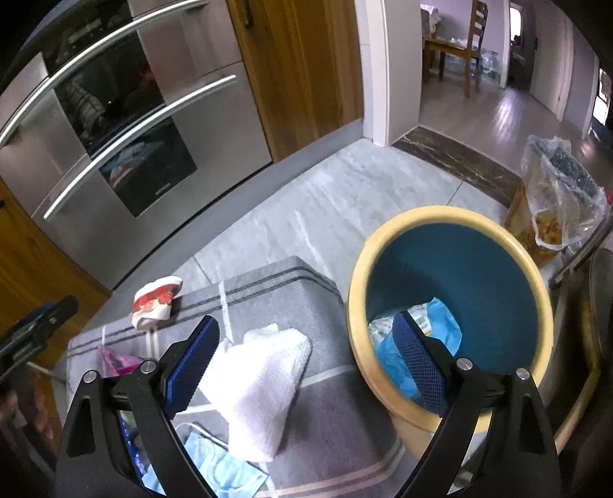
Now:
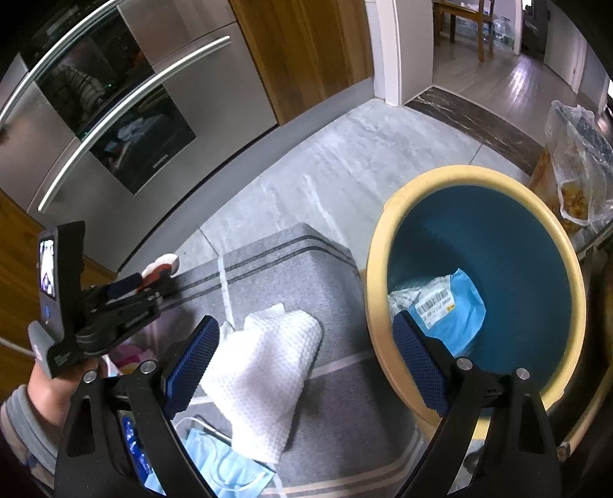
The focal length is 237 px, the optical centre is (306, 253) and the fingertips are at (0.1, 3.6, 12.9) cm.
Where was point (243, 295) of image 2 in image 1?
[242, 316]
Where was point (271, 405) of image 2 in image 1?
[268, 406]
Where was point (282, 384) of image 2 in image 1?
[277, 388]
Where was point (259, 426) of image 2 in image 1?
[256, 425]
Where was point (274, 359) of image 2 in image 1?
[270, 367]
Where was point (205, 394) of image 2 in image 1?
[204, 402]
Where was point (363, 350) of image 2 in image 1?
[346, 364]
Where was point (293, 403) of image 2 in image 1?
[286, 405]
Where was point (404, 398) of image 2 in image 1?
[387, 404]
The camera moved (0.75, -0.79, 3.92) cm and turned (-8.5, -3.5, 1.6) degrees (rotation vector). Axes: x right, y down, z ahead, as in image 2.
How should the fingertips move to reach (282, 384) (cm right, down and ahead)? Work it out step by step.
In image 1: (277, 388)
Lens distortion: too large to triangulate
Depth ≈ 15.7 cm
Right of the camera ≈ -1.8 cm
Down from the camera ≈ 9.8 cm
Offset = (right, down, depth) − fingertips = (-1.8, 9.8, 15.7) − (0.1, 3.6, 12.9) = (-1.9, 6.2, 2.8) cm
If I closed now, would that point be between the fingertips? no
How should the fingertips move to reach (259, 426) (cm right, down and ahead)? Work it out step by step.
In image 1: (256, 425)
Lens distortion: large, but it has little effect on this depth
Without the rotation = (256, 425) rotated by (8.5, 3.5, -1.6) degrees = (279, 376)
Shift in y = 376 − 426 = -50 px
Pixels from centre = 376 − 253 = 123 px
Depth = (focal length × move down − pixels from centre × move ahead) / shift = (237 × (-0.79) − 123 × 3.92) / (-50) = (-187.23 − 482.16) / (-50) = -669.39 / (-50) = 13.4 cm
Right of the camera ≈ -3.4 cm
Down from the camera ≈ 12.5 cm
Offset = (right, down, depth) − fingertips = (-3.4, 12.5, 13.4) − (0.1, 3.6, 12.9) = (-3.5, 8.9, 0.5) cm
If I closed now, would that point be between the fingertips? no
